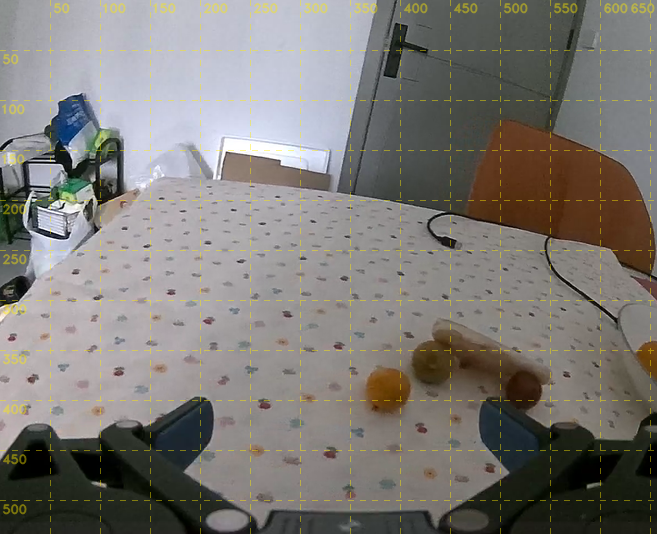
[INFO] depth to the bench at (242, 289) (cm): 31
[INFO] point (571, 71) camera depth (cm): 145
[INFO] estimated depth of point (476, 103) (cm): 157
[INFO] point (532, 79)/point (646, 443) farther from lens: point (532, 79)
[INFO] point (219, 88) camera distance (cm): 156
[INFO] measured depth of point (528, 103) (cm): 156
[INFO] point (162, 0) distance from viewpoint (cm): 136
